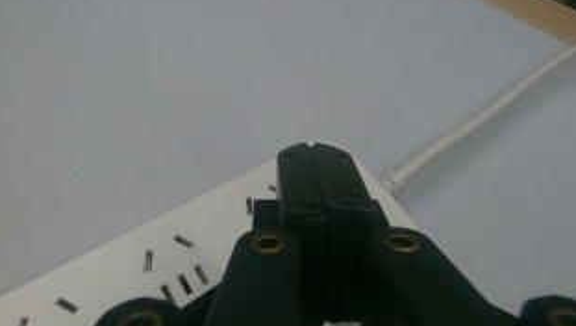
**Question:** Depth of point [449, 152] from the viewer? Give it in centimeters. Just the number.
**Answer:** 22.7

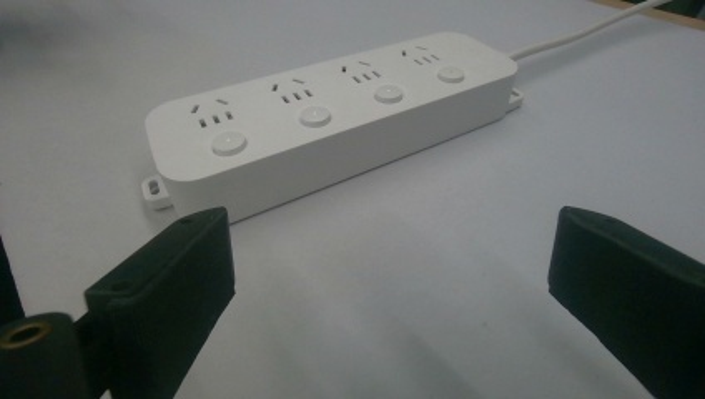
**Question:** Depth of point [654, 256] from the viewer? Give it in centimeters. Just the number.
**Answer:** 6.7

